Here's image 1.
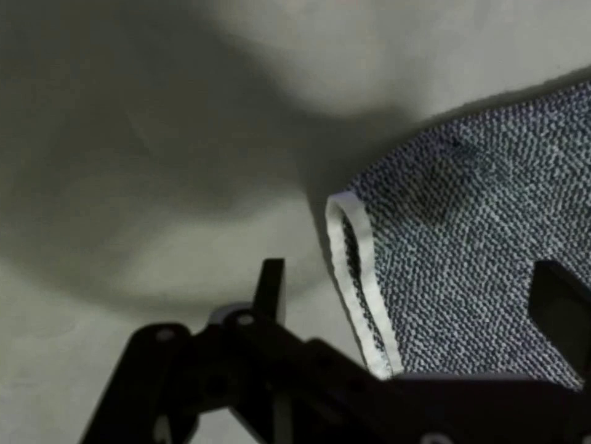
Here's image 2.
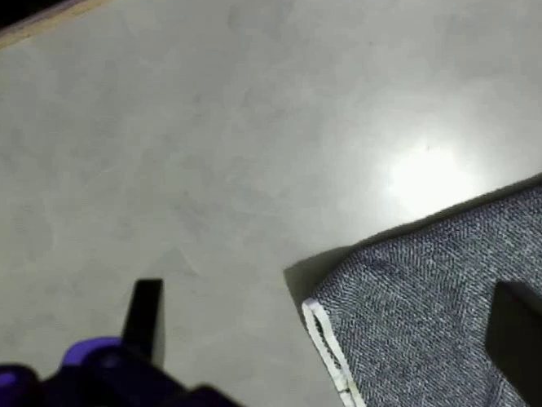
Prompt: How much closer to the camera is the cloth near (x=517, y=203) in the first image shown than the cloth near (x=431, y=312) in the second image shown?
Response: 29.9 cm

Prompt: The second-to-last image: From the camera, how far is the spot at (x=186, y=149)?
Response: 21.6 cm

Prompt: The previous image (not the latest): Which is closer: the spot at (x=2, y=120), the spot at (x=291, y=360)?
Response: The spot at (x=291, y=360)

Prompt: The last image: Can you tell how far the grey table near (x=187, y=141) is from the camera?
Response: 45.0 cm

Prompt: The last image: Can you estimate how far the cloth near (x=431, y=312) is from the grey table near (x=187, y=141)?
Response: 24.2 cm

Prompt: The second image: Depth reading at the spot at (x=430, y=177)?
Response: 47.0 cm

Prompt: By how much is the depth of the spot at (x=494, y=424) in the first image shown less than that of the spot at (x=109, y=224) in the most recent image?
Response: 39.1 cm

